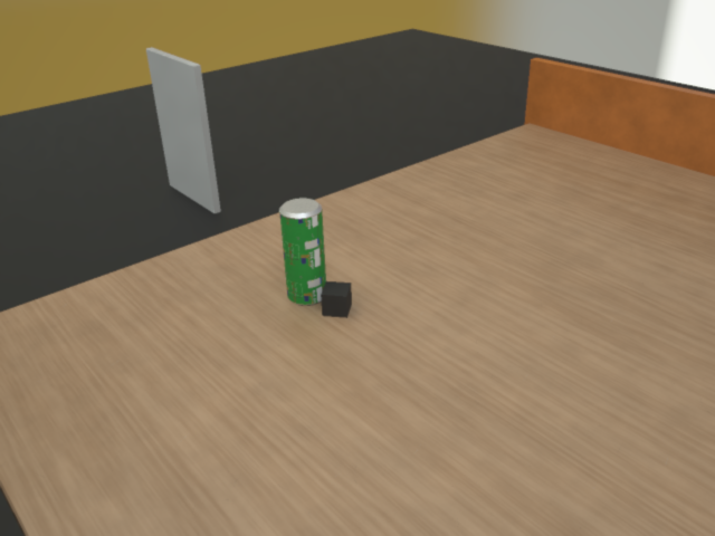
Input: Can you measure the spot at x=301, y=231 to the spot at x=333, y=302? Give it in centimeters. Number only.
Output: 10
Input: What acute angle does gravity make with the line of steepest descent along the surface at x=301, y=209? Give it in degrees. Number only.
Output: 88
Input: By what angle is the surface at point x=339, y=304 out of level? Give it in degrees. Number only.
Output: 90
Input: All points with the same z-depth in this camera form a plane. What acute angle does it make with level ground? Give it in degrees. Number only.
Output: 60
